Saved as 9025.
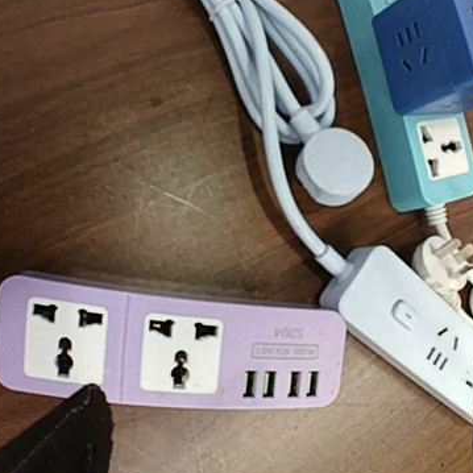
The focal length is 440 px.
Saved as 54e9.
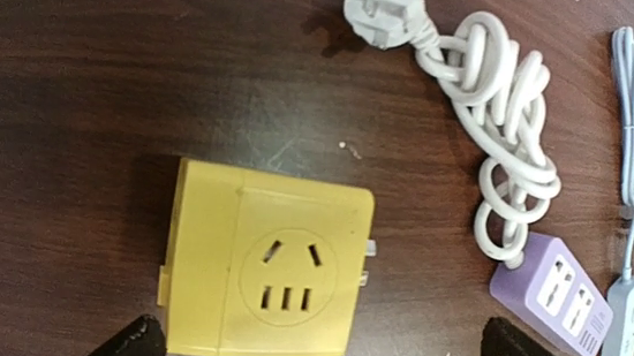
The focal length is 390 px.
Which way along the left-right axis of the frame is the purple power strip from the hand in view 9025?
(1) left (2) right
(1)
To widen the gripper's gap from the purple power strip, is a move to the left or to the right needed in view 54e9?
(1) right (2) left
(2)
